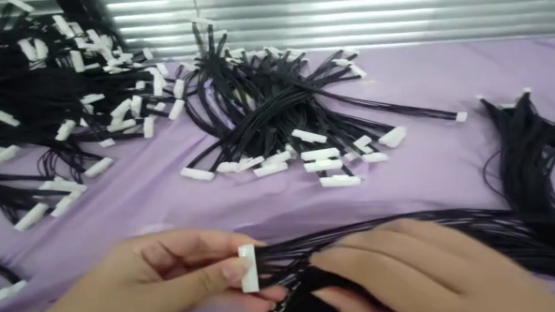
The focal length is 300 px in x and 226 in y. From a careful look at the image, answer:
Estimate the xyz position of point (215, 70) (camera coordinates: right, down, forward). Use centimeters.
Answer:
(-9.0, -16.3, 42.6)

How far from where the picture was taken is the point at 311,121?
321 millimetres

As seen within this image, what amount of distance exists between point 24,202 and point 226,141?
20.4 centimetres

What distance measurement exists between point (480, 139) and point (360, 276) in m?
0.276

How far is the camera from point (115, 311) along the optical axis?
12.6 centimetres

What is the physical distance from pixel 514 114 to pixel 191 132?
1.152 ft

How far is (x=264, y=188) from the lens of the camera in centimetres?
27.1

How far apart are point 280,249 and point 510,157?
25.7 cm

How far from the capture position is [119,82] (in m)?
0.349

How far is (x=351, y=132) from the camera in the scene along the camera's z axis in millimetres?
315

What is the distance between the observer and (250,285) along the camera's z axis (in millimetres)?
155

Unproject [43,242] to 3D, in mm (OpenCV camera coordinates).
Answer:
(-189, 93, 221)

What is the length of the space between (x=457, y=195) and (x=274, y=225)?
0.164 metres

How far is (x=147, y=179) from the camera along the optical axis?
27.6cm

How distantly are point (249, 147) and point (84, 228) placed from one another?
0.562 ft

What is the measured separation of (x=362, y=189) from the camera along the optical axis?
0.265 meters

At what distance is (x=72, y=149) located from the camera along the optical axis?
1.016 ft

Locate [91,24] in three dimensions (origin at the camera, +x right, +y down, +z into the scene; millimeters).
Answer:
(-269, -254, 417)
